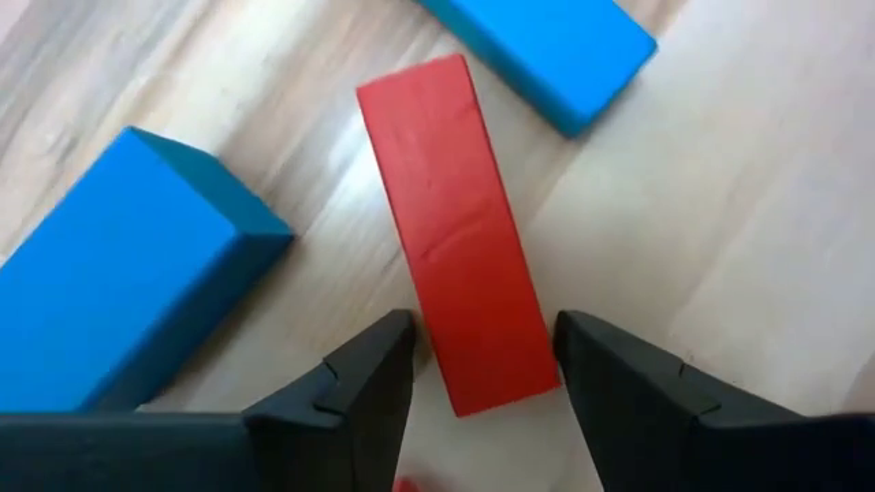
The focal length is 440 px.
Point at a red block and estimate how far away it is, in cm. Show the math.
Location: (458, 228)
Opposite edges: (407, 68), (509, 403)
Size in pixels = √((509 - 407)² + (403 - 68)²) = 350 px
Actual size ≈ 7.0 cm
Distance from the camera = focal length × actual size / size in pixels = 440 × 7.0 / 350 = 8.8 cm
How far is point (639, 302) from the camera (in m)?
0.107
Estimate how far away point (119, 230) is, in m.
0.076
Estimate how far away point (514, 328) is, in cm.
8.9
